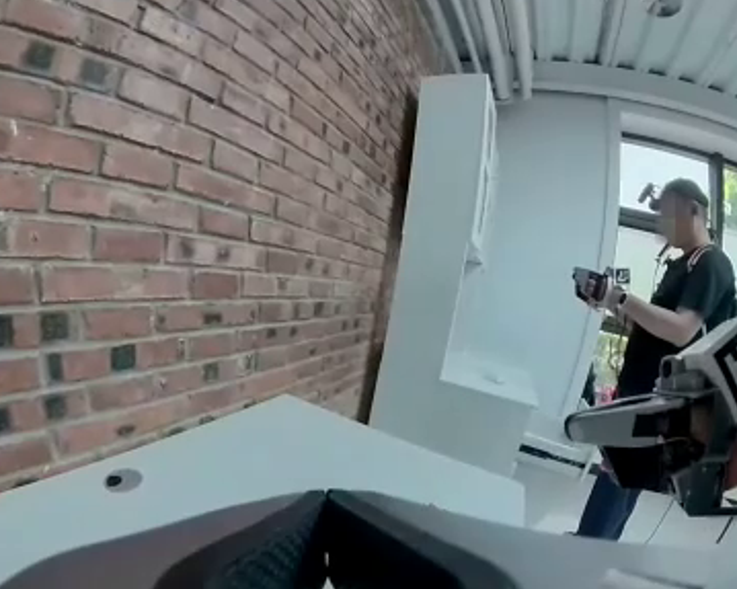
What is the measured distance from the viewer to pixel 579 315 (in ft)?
6.513

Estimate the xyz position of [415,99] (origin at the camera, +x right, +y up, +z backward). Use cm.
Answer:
(22.3, 87.4, -131.2)

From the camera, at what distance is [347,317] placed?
1.040m

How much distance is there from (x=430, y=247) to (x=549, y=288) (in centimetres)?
139.4

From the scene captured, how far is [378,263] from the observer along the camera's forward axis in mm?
1196

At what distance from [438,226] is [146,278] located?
96.1 centimetres

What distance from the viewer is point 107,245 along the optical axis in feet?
1.151

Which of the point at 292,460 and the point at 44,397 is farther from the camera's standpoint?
the point at 292,460

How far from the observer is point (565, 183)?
2.054 meters

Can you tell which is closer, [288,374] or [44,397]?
[44,397]

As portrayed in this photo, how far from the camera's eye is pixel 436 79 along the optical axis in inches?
45.06

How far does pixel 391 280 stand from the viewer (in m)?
1.349

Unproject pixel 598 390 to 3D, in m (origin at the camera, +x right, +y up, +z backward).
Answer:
(1.790, -0.676, -2.061)

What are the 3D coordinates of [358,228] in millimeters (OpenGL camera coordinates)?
(-32, 215, -1013)

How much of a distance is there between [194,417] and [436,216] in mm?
1006

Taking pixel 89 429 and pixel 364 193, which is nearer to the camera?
pixel 89 429

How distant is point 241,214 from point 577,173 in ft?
7.827

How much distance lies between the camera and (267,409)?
2.185 feet

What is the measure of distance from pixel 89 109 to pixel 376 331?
1154 millimetres

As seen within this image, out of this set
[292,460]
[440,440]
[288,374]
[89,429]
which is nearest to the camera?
[89,429]

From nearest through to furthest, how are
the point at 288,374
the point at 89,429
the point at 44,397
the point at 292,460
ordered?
1. the point at 44,397
2. the point at 89,429
3. the point at 292,460
4. the point at 288,374

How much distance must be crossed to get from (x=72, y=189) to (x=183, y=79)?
0.255m

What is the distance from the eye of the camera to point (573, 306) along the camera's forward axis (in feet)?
6.568
